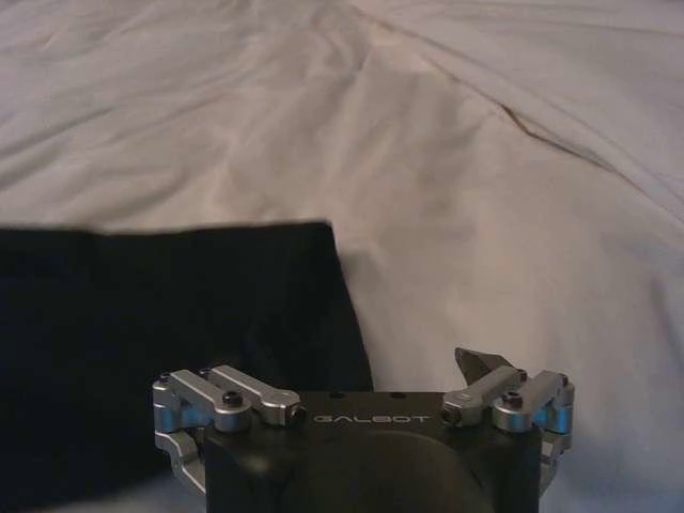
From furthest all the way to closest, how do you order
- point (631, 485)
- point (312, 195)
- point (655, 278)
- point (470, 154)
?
1. point (470, 154)
2. point (312, 195)
3. point (655, 278)
4. point (631, 485)

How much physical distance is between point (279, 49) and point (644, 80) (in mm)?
534

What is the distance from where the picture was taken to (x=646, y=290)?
23.7cm

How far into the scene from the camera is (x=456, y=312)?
24.9 cm

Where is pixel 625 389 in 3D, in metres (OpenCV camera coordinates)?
(0.139, 0.063, 0.200)

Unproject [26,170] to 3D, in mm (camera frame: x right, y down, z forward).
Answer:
(-302, -86, 401)

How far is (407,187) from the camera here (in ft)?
1.142

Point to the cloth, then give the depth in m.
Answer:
(161, 309), 0.252 m

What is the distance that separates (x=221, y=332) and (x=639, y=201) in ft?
0.950

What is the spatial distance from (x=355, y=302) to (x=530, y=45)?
345 mm

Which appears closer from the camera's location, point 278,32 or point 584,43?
point 584,43

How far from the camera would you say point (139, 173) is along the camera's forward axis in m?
0.395

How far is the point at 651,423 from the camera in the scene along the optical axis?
0.622 ft

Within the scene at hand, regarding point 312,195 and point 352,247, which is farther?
point 312,195

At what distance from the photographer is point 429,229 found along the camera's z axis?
308 mm

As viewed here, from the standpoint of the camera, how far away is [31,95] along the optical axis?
54.0cm

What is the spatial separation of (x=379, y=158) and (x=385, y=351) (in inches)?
8.19

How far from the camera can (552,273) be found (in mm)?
257
